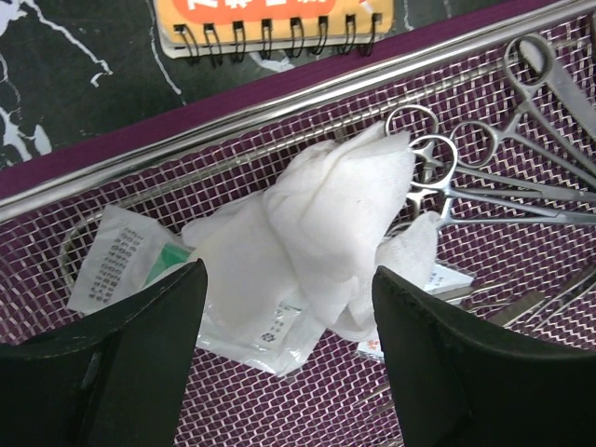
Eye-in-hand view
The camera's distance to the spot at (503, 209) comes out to 20.6 centimeters.
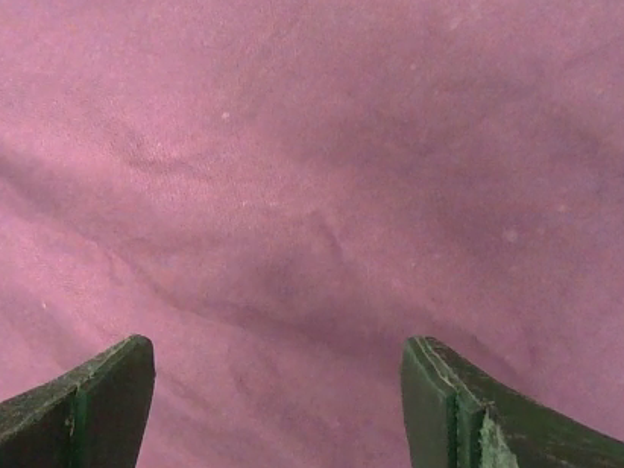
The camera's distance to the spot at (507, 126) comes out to 17.5 centimeters.
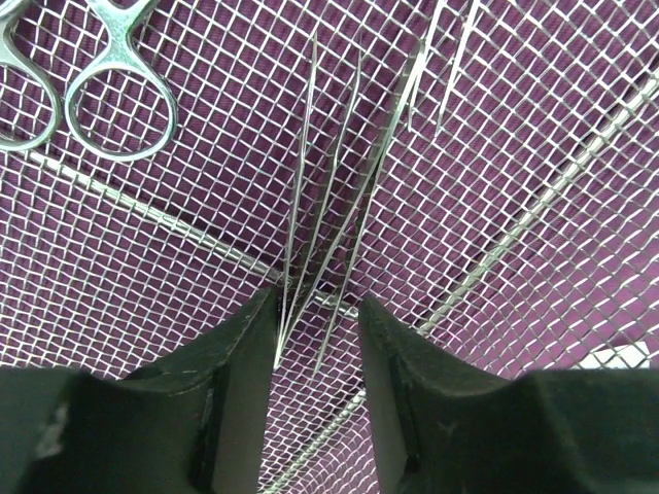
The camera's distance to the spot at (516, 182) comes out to 13.2 centimeters.
